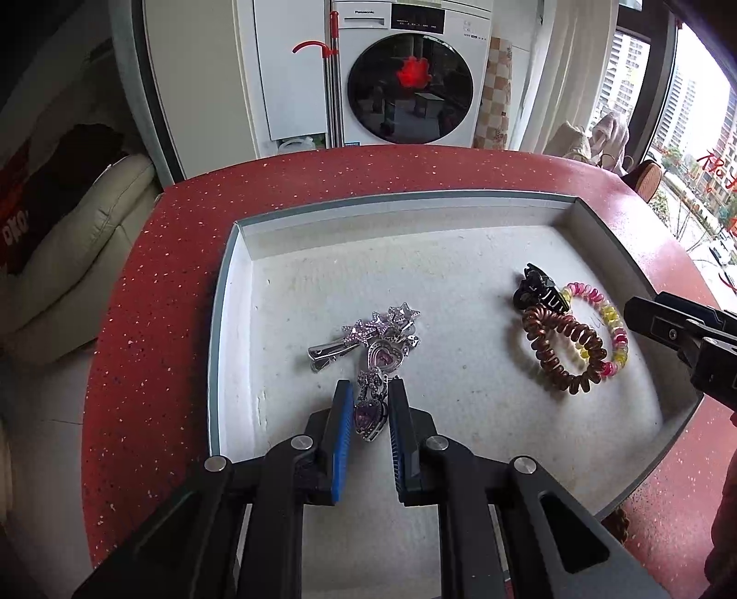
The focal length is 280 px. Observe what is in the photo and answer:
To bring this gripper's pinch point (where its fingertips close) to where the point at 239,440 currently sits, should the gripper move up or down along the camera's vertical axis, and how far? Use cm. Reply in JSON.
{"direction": "down", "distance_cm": 2.1}

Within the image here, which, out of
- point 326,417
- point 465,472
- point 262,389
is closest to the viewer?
point 465,472

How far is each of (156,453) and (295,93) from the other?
3.709 feet

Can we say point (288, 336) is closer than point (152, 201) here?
Yes

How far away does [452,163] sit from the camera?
0.927 feet

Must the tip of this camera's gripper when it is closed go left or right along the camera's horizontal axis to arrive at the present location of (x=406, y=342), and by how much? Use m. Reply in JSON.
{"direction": "right", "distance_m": 0.019}

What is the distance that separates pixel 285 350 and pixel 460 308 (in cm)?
10.3

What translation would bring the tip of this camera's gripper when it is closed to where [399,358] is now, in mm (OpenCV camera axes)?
(14, -13, 12)

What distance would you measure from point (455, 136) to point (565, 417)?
1.233m

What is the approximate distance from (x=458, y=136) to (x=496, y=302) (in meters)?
1.170

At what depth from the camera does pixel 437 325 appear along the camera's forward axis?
15.7 centimetres

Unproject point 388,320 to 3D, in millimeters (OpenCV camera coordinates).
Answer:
(9, 3, 153)

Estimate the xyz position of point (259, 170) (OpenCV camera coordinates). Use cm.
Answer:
(-12.7, -16.3, 27.4)

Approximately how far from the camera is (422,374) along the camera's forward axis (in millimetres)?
140

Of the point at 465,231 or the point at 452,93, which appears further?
the point at 452,93

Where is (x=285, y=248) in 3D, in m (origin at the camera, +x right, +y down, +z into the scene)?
(-0.059, -0.046, 0.185)

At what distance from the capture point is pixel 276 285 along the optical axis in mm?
174

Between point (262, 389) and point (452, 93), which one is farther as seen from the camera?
point (452, 93)

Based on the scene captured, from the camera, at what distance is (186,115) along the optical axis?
1.715ft

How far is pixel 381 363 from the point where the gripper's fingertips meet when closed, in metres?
0.016

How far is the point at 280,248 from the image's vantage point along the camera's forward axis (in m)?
0.184

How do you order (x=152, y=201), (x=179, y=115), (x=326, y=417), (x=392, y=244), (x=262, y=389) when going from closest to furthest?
(x=326, y=417) → (x=262, y=389) → (x=392, y=244) → (x=179, y=115) → (x=152, y=201)

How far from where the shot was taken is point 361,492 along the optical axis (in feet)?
0.357

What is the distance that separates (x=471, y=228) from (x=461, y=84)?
1.064 meters

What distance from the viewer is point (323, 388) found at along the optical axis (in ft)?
0.449

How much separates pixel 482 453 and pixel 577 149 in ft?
2.832

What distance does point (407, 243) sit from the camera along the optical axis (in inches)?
7.67
